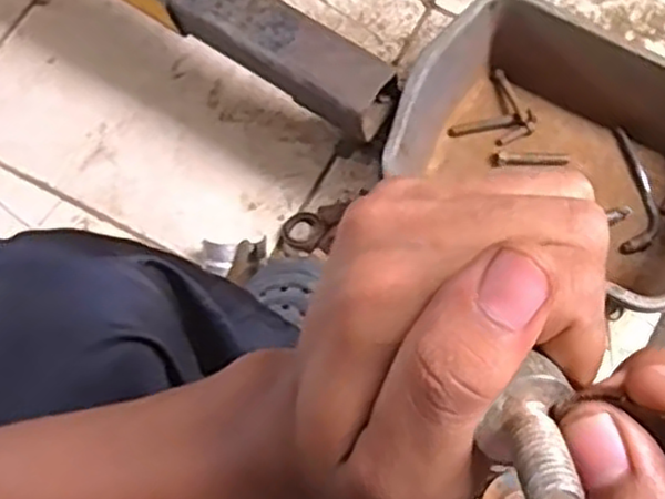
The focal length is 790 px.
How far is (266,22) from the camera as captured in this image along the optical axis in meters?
0.783

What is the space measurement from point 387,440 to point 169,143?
0.786 metres

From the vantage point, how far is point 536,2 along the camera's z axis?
0.793 meters

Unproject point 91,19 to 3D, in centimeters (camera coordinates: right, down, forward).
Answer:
(-25.9, -26.3, 98.9)

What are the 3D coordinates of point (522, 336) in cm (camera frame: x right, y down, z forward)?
(4.1, 1.8, 16.1)

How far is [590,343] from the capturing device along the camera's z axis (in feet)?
0.571

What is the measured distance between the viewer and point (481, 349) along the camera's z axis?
0.524 feet

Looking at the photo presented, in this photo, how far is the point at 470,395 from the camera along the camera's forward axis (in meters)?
0.162

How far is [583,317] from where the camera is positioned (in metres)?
0.169

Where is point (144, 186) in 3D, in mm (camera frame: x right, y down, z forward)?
(-188, -67, 915)

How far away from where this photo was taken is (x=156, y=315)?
376 mm

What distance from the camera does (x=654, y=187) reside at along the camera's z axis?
2.693 feet

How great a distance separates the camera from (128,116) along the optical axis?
0.942 meters

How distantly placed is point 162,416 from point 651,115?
2.309 ft
